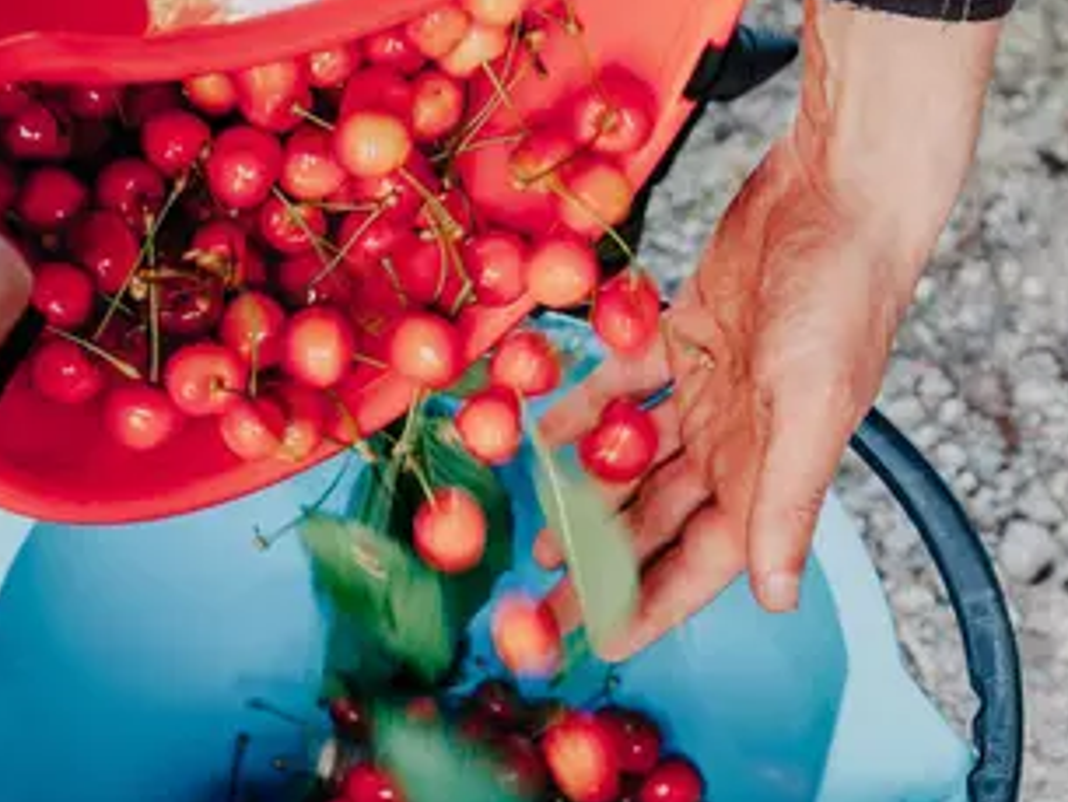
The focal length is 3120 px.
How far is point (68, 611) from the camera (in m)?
0.961
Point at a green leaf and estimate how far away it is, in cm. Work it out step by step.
Pixel: (586, 541)
Edge pixels: (526, 415), (625, 628)
Size in pixels = √((625 - 526)² + (628 - 415)²) = 235 px
Real size ≈ 7.2 cm
Depth = focal length × real size / size in pixels = 3120 × 7.2 / 235 = 95.6 cm
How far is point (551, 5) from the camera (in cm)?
92.2
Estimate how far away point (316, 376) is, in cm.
90.1
